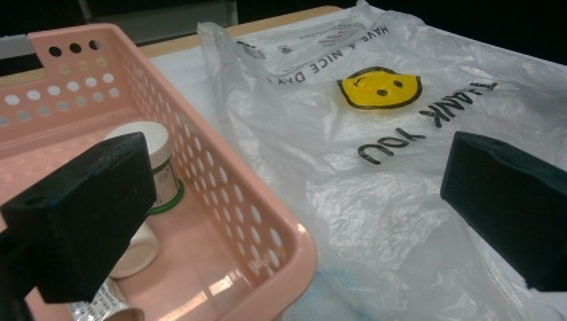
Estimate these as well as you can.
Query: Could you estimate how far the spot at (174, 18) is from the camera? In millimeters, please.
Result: 1546 mm or so.
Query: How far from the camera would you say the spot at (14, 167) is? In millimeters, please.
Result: Depth: 239 mm.
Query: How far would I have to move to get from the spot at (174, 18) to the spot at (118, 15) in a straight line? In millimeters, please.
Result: Approximately 270 mm.
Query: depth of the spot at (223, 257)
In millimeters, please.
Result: I'd say 187 mm.
